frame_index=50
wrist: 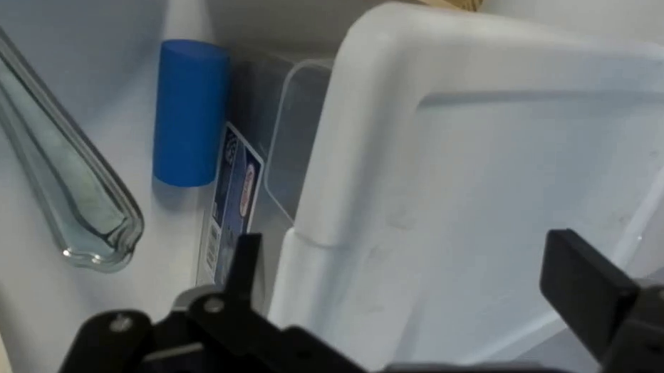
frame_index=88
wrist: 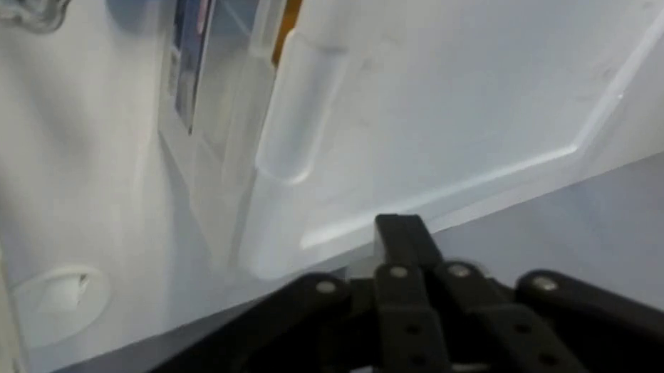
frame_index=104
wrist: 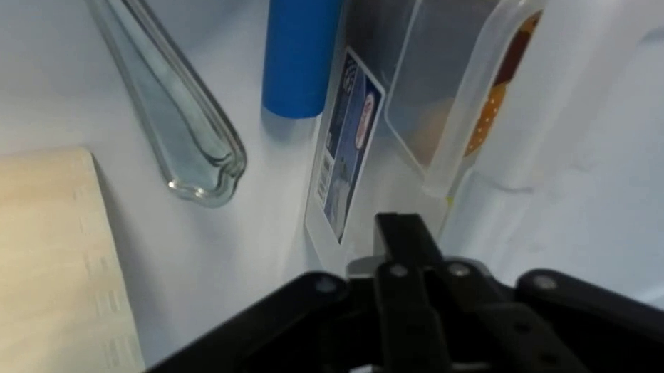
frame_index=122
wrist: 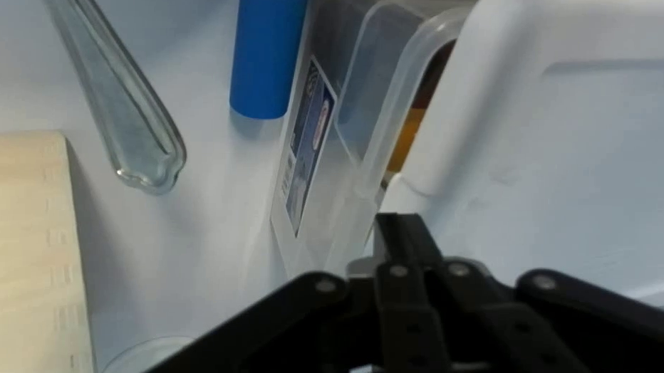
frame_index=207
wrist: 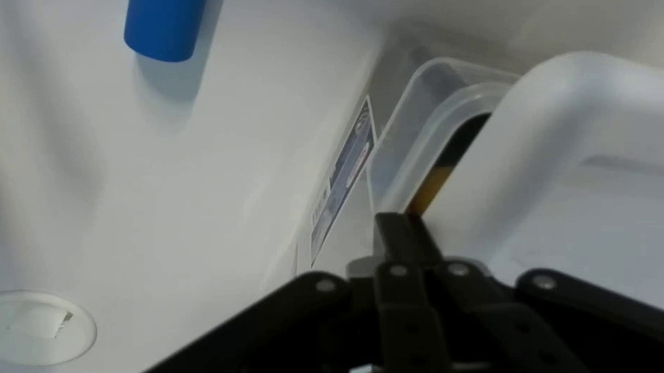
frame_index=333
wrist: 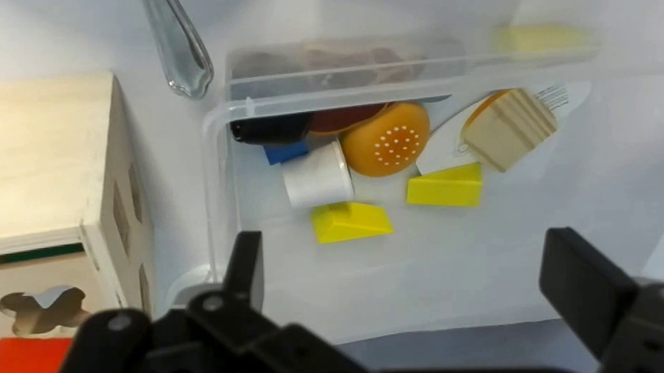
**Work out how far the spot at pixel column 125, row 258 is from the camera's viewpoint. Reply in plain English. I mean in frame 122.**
The spot at pixel column 125, row 258 lies at roughly 0.312 metres from the camera.

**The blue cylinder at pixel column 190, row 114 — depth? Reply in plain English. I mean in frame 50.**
The camera sees the blue cylinder at pixel column 190, row 114 at a depth of 0.227 metres.

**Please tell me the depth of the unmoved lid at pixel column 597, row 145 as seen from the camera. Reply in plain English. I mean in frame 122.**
The z-distance from the camera to the unmoved lid at pixel column 597, row 145 is 0.211 metres.

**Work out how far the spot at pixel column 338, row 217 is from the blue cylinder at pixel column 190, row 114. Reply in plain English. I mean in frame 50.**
The distance of the spot at pixel column 338, row 217 from the blue cylinder at pixel column 190, row 114 is about 0.103 metres.

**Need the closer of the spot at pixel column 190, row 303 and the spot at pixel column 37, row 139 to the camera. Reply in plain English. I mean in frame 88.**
Comparing the spot at pixel column 190, row 303 with the spot at pixel column 37, row 139, the nearer to the camera is the spot at pixel column 37, row 139.

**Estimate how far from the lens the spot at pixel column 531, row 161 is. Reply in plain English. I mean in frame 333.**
From the lens, the spot at pixel column 531, row 161 is about 0.479 metres away.

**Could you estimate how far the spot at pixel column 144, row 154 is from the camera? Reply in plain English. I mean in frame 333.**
Seen from the camera, the spot at pixel column 144, row 154 lies at a depth of 0.371 metres.

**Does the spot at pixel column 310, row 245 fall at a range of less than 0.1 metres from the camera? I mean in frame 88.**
no

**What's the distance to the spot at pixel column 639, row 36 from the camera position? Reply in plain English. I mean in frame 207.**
The camera is separated from the spot at pixel column 639, row 36 by 0.286 metres.

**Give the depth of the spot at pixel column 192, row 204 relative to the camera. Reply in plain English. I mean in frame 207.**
The z-distance from the camera to the spot at pixel column 192, row 204 is 0.309 metres.

